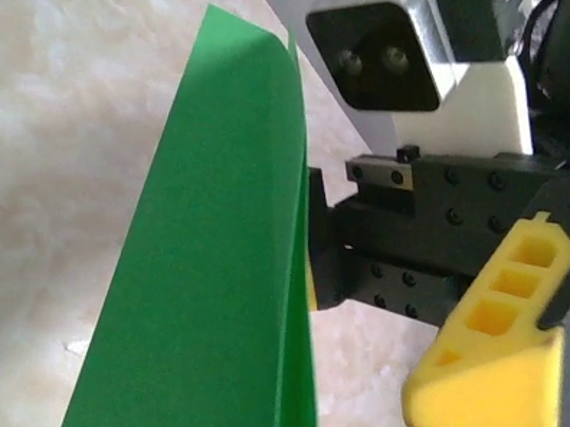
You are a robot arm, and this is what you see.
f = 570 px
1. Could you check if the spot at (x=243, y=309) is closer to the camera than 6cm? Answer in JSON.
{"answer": false}
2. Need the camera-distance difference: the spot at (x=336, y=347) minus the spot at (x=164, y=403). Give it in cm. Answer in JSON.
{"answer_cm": 28.0}
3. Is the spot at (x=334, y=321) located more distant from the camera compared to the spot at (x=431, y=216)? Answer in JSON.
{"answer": true}
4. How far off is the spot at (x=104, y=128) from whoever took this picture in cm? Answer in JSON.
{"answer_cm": 34.2}
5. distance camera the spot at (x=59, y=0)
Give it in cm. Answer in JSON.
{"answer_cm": 37.0}
